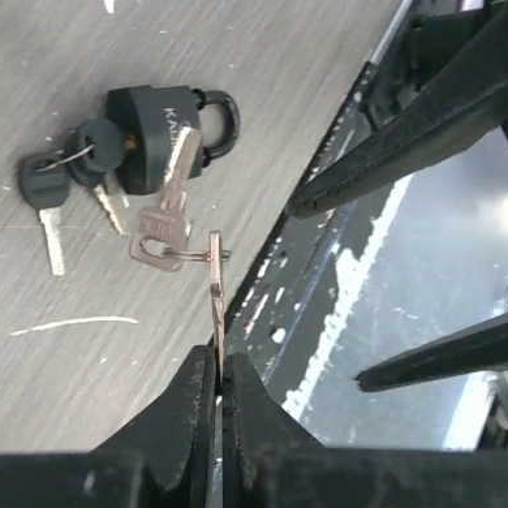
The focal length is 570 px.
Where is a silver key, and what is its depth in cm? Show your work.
Position in the image: (48, 214)
Edge pixels: (49, 209), (54, 275)
Size in pixels = √((54 - 49)² + (275 - 209)²) = 66 px
Real size ≈ 3.5 cm
Depth = focal length · real size / size in pixels = 570 · 3.5 / 66 = 30.2 cm
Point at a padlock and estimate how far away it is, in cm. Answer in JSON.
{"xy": [151, 112], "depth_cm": 29.6}
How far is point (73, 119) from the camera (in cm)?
29.5
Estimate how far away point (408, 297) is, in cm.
60.0
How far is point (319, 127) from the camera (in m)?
0.449
